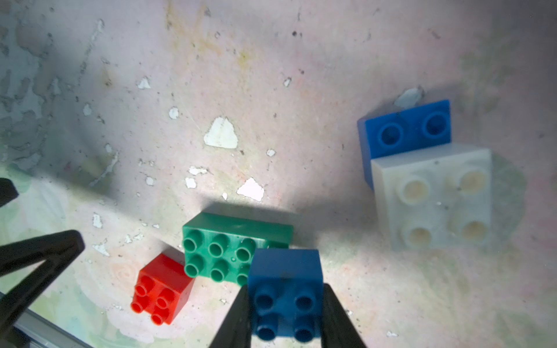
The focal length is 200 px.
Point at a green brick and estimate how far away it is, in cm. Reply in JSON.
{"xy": [222, 241], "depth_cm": 11.3}
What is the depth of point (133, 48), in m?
0.116
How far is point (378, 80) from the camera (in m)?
0.097
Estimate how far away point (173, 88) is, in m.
0.118
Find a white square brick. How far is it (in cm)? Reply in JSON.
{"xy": [433, 196], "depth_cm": 6.7}
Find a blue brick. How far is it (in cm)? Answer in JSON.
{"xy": [284, 268], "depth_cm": 8.6}
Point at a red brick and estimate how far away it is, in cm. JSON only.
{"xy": [162, 289], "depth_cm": 13.3}
